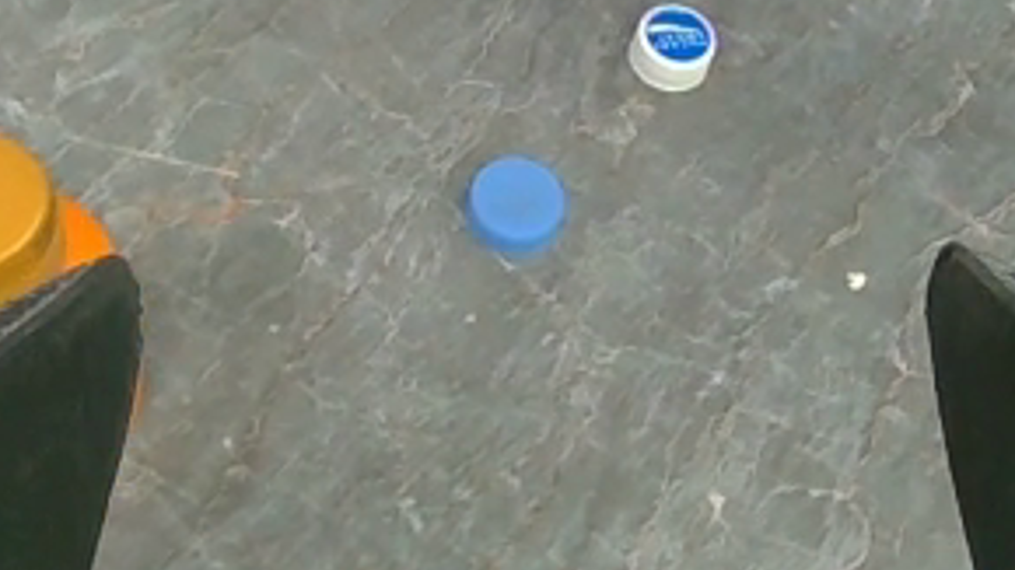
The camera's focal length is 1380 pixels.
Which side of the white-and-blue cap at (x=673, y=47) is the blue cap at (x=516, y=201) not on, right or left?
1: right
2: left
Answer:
1: right
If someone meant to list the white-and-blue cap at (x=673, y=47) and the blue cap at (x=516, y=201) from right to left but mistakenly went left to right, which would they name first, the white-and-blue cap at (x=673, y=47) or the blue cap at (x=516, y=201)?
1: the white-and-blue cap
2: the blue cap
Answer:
2: the blue cap
